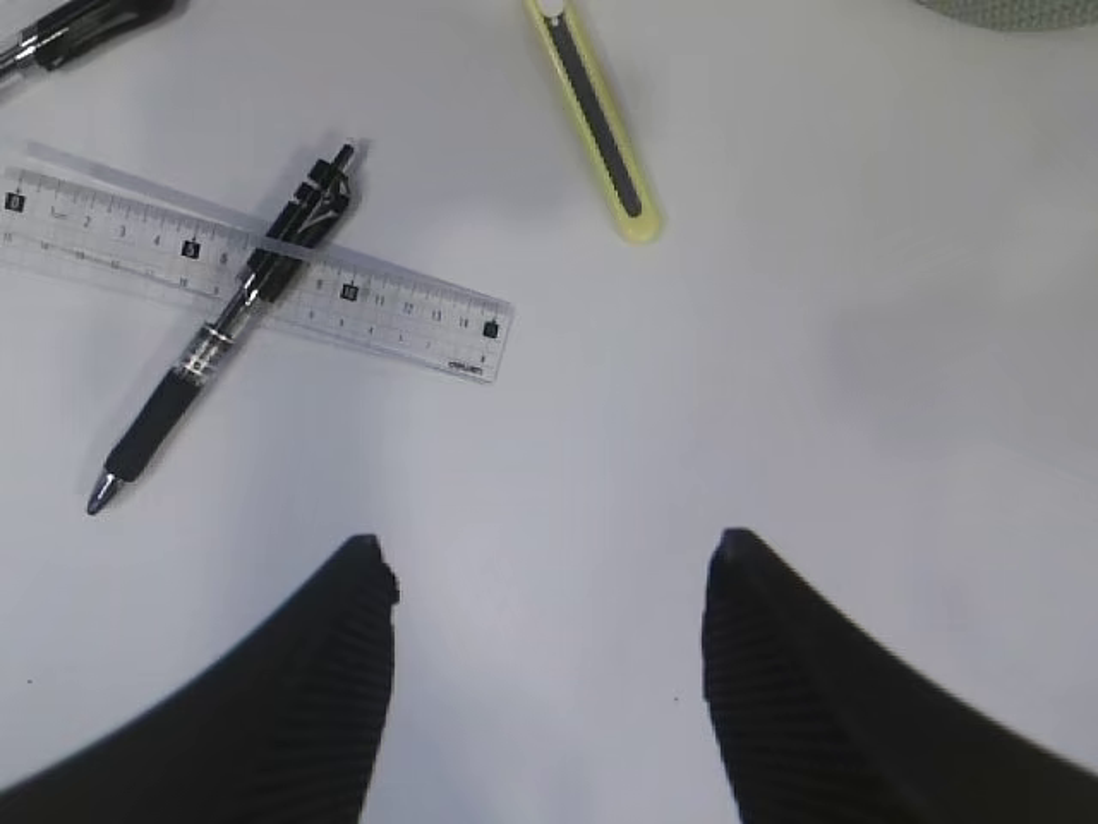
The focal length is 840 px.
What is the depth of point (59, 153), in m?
0.273
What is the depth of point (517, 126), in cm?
29.3
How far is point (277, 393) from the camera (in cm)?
29.0
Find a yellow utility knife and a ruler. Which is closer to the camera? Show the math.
Yellow utility knife: at (592, 110), depth ~ 28.9 cm
Ruler: at (66, 230), depth ~ 26.0 cm
Depths: 26.0 < 28.9
Closer to the camera: ruler
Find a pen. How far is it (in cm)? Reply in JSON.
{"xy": [311, 215], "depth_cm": 27.8}
